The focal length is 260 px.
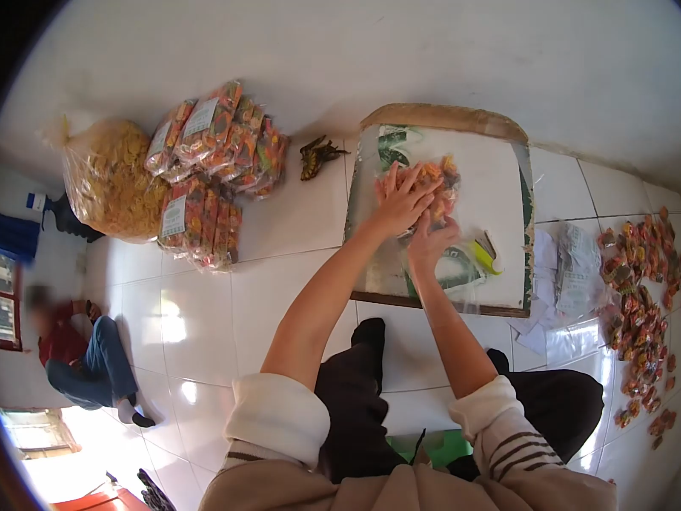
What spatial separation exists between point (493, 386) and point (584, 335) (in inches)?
21.36

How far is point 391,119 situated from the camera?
0.52 m

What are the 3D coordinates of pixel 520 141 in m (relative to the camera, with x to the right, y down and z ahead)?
(0.399, -0.267, 0.446)

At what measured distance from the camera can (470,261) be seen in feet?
1.49

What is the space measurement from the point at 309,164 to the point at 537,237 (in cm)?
68.7

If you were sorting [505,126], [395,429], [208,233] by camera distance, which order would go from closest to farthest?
[505,126] < [395,429] < [208,233]

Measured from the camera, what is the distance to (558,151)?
0.58m

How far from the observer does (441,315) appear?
338mm

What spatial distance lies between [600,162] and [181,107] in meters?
1.34

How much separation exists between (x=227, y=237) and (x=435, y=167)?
1.967ft

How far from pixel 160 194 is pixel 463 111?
35.37 inches

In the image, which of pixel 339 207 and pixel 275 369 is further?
pixel 339 207

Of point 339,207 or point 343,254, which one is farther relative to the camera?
point 339,207

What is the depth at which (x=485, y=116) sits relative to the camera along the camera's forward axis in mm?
426

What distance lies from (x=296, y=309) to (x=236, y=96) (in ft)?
1.85

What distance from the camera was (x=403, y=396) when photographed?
0.58 m

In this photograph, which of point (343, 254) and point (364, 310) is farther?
point (364, 310)

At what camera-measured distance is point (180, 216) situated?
586mm

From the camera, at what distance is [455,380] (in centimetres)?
29.6

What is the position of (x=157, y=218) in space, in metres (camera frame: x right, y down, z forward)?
(-0.644, -0.132, 0.740)

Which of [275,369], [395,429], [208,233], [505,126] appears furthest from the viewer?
[208,233]

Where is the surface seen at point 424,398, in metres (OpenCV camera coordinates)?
(0.202, 0.357, 0.554)

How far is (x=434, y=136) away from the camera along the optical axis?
512mm
